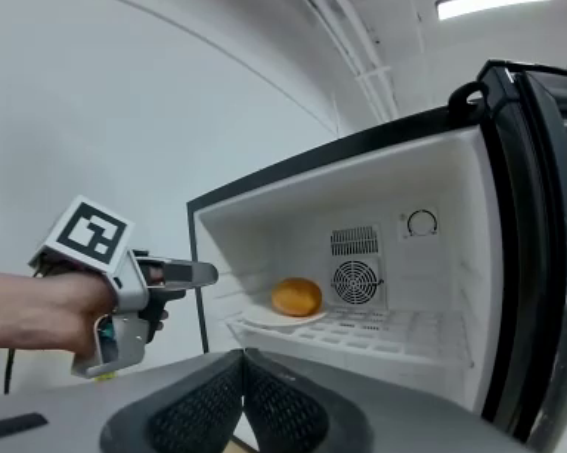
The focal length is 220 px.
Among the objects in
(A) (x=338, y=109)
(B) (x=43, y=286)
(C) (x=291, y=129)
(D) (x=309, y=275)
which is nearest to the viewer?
(B) (x=43, y=286)

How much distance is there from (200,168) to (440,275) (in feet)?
2.366

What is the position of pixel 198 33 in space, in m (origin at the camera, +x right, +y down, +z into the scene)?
(-0.341, -0.867, 0.766)

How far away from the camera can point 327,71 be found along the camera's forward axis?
2.292 m

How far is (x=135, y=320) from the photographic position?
0.168 meters

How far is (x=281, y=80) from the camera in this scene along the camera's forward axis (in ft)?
4.389

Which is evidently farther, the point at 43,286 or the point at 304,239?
the point at 304,239

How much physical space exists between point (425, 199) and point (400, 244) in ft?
0.259

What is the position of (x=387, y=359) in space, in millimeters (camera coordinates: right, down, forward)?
(110, 133, 200)

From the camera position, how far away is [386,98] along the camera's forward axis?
243.4 centimetres

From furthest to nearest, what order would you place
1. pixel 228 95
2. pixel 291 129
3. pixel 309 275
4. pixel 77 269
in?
pixel 291 129 → pixel 228 95 → pixel 309 275 → pixel 77 269

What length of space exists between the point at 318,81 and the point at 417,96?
2388mm

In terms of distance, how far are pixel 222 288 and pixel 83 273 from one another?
0.238m

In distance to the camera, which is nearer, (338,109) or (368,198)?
(368,198)

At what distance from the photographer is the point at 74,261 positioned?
13.4 cm

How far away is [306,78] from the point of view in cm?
170.6

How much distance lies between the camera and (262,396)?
0.283ft

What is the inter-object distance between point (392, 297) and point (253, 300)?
0.247m

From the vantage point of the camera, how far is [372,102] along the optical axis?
2.483 metres

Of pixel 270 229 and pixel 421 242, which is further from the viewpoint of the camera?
pixel 270 229

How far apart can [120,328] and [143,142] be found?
588 millimetres

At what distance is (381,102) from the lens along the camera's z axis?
8.316 feet

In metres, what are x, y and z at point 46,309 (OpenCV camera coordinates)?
(-0.184, 0.065, 0.110)
